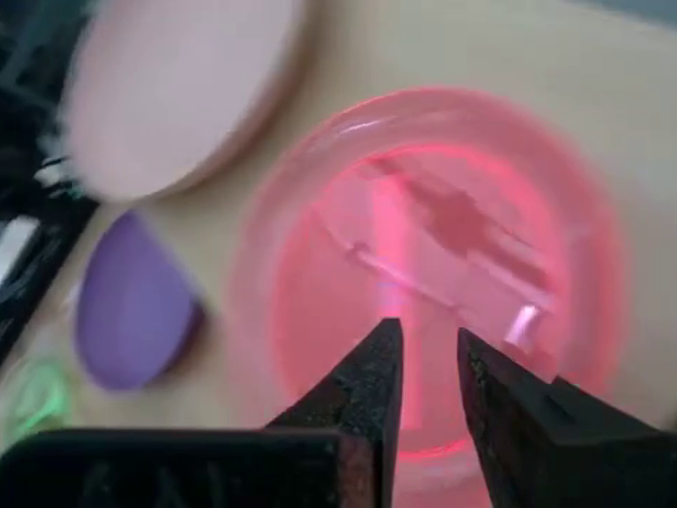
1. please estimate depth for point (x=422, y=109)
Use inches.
7.3
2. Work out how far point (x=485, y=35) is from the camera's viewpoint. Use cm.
18.0
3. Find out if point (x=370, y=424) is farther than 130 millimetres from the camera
No
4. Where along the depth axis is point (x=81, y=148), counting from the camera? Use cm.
32.3
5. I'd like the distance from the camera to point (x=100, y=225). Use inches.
23.3
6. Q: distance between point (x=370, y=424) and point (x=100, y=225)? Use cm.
61.2
